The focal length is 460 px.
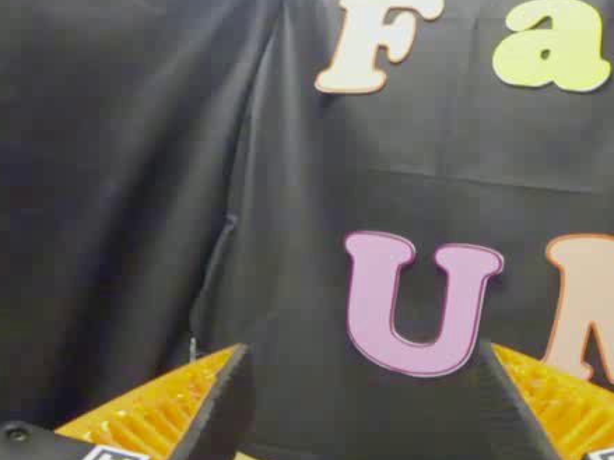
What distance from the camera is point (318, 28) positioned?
0.96m

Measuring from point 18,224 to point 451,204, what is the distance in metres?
0.74

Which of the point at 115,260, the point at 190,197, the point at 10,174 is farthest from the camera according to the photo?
the point at 190,197

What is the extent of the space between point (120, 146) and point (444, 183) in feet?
1.96

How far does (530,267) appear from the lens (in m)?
0.68

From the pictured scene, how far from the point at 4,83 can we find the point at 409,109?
0.73m

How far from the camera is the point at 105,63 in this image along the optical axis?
28.55 inches

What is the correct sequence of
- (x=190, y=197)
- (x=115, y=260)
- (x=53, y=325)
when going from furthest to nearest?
1. (x=190, y=197)
2. (x=115, y=260)
3. (x=53, y=325)

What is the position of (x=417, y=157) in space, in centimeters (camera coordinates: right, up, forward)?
(20.3, 15.3, 81.8)

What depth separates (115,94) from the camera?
760 millimetres

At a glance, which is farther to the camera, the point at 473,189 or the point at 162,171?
the point at 162,171

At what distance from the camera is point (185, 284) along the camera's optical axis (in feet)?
3.19

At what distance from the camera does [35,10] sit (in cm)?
58.4

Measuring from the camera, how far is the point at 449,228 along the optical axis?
77.3 centimetres

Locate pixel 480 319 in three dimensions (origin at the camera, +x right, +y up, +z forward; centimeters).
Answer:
(28.6, -18.2, 72.7)

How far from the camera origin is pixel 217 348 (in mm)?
1012

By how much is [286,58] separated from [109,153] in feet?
1.57

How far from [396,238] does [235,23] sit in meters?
0.67

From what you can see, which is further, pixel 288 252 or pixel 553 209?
pixel 288 252

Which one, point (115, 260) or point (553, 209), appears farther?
point (115, 260)

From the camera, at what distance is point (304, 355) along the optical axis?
3.048ft

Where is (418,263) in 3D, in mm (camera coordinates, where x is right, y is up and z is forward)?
(198, -72, 803)

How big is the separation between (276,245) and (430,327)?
37.8 centimetres
